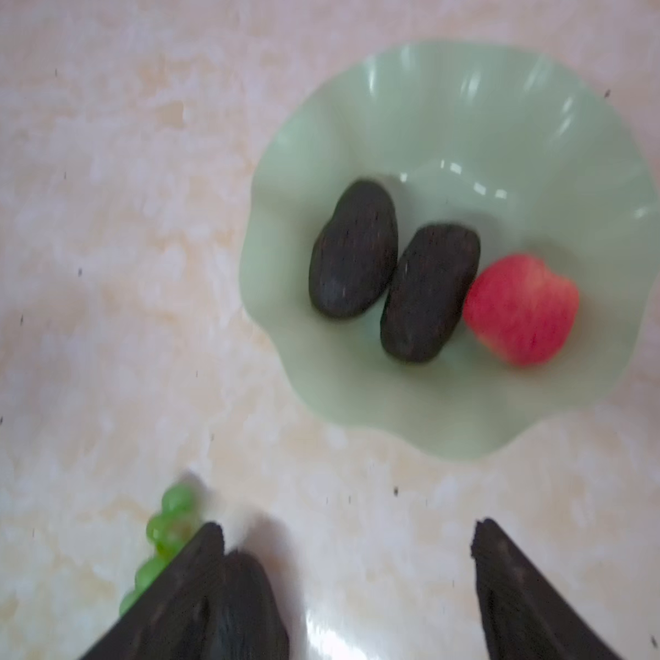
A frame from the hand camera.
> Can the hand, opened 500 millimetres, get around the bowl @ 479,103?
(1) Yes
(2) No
(1)
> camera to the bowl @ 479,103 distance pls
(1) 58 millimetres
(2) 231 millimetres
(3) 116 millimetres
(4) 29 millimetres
(2)
